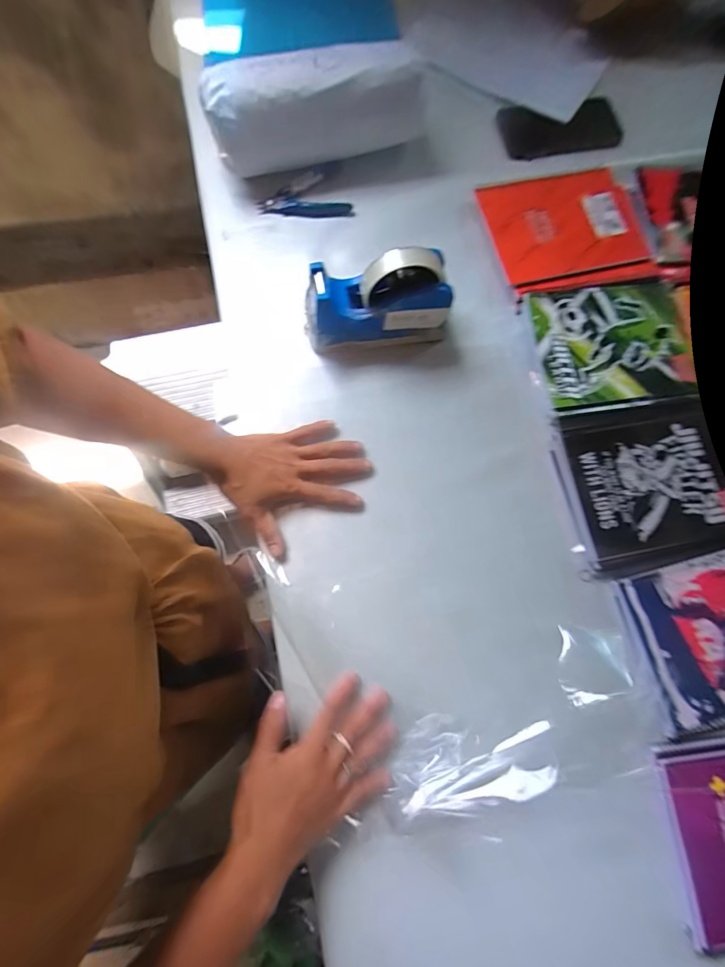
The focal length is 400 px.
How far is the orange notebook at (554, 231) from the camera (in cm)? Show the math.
Opposite edges: (490, 241), (636, 217)
Real size across the line of sight ≈ 19.0 cm
Size in the image = √((636 − 490)² + (241 − 217)²) = 148 px
Distance = focal length × real size ÷ size in the image = 400 × 19.0 ÷ 148 = 51.4 cm
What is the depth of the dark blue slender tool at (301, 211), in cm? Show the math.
Opposite edges: (261, 208), (354, 211)
Real size across the line of sight ≈ 12.1 cm
Size in the image = √((354 − 261)² + (211 − 208)²) = 93 px
Distance = focal length × real size ÷ size in the image = 400 × 12.1 ÷ 93 = 52.0 cm
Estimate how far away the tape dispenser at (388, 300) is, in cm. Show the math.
Opposite edges: (304, 307), (452, 291)
Real size across the line of sight ≈ 16.2 cm
Size in the image = √((452 − 304)² + (307 − 291)²) = 149 px
Distance = focal length × real size ÷ size in the image = 400 × 16.2 ÷ 149 = 43.5 cm
